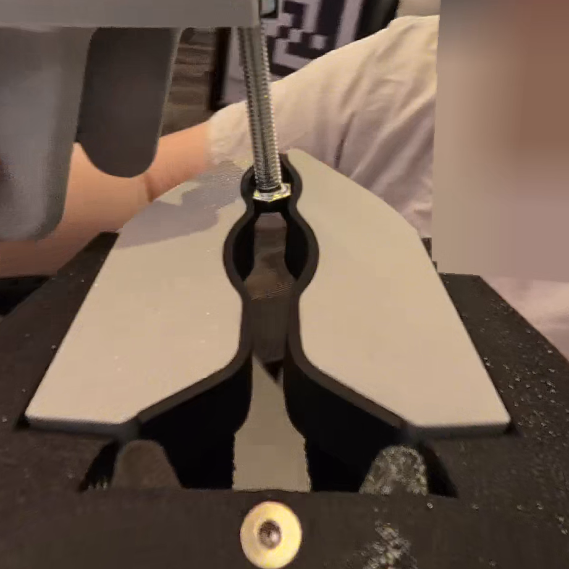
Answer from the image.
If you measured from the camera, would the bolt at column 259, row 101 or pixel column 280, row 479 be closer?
The bolt at column 259, row 101 is nearer the lens.
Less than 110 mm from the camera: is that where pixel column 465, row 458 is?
yes
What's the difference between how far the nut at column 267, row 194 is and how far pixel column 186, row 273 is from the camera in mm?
Approximately 24 mm.
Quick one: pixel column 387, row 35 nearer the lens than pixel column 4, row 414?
no
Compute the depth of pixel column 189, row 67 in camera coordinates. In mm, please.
Estimated at 3507 mm.
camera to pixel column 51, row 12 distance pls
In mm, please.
72 mm from the camera.
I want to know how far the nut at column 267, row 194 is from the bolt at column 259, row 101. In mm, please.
roughly 23 mm
